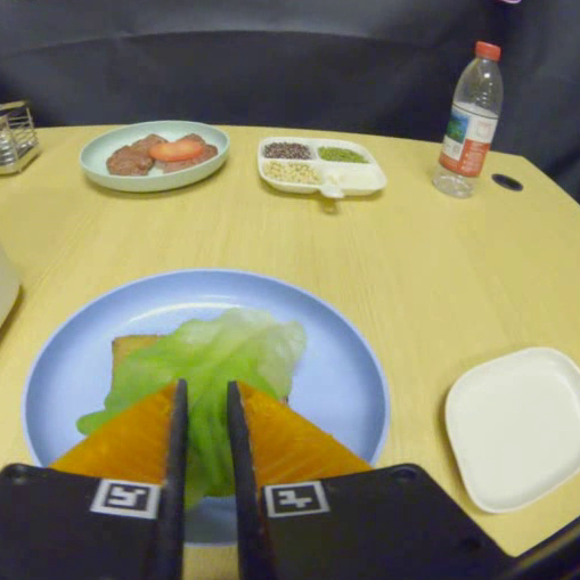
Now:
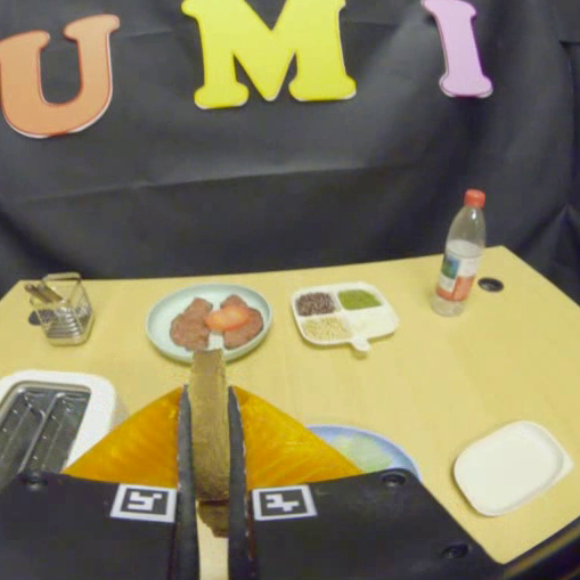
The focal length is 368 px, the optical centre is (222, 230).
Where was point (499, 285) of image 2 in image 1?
[517, 186]
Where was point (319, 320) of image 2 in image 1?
[286, 164]
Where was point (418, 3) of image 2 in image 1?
out of view
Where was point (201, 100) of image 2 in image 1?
out of view
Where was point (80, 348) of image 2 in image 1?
[9, 179]
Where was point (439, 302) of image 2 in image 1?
[442, 177]
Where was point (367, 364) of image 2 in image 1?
[338, 222]
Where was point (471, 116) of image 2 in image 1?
[495, 22]
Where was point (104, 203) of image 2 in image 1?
[82, 56]
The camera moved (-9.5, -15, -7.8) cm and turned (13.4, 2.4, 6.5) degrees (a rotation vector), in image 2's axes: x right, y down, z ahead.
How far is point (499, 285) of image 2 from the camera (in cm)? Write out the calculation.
Match in image 1: (517, 186)
Lens distortion: too large to triangulate
Estimated depth: about 55.4 cm
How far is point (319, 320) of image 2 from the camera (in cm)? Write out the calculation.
Match in image 1: (286, 164)
Lens distortion: too large to triangulate
Estimated depth: about 53.7 cm
